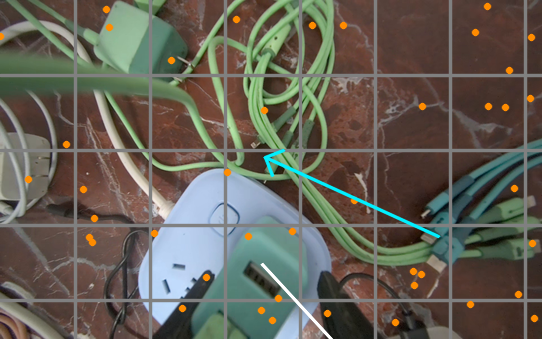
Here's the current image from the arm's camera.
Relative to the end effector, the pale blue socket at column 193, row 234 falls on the left.
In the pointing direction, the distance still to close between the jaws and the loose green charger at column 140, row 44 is 87 mm.
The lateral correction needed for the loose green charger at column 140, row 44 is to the left.
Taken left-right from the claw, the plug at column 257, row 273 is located 1 mm left.
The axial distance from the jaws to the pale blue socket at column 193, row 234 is 24 mm.
